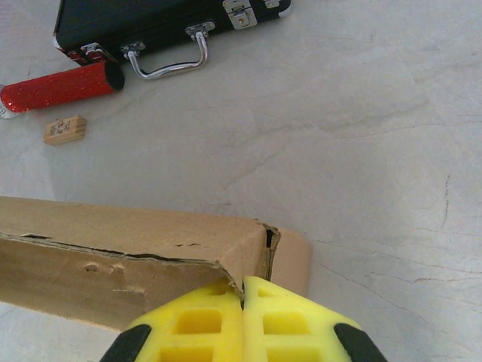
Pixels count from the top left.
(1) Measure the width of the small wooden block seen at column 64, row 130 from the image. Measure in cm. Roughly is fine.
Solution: approximately 3 centimetres
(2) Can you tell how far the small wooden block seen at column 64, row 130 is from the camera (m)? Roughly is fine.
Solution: approximately 0.39 metres
